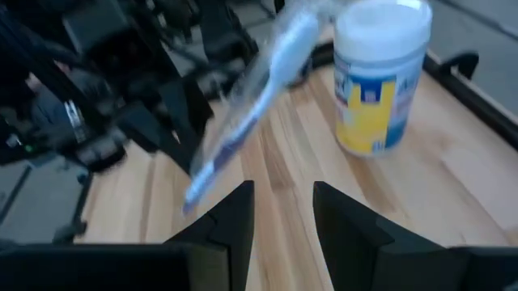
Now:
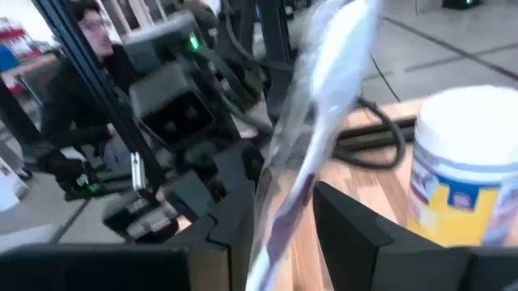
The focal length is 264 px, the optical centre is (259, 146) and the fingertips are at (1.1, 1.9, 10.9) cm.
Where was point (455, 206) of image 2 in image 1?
[366, 102]
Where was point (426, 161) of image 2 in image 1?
[343, 66]
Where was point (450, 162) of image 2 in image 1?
[361, 63]
